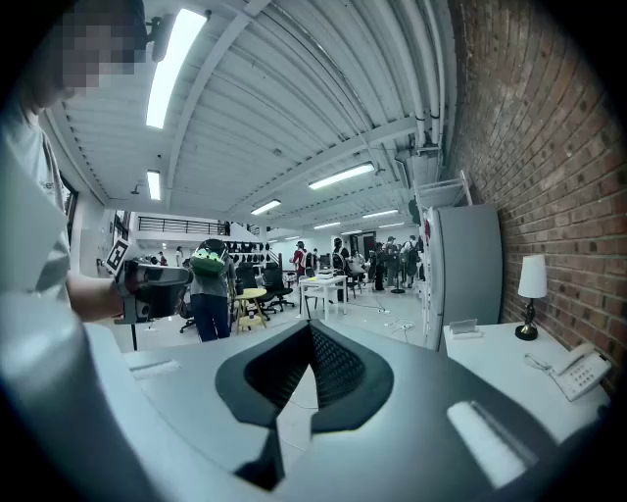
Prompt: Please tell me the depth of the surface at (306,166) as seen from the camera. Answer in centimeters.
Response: Roughly 242.5 cm.

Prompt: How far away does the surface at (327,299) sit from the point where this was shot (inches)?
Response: Maybe 91.7 in.

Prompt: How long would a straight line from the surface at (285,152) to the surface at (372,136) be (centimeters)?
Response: ~138.4 cm

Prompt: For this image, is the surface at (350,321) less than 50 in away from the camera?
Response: No

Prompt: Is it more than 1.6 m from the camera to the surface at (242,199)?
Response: Yes

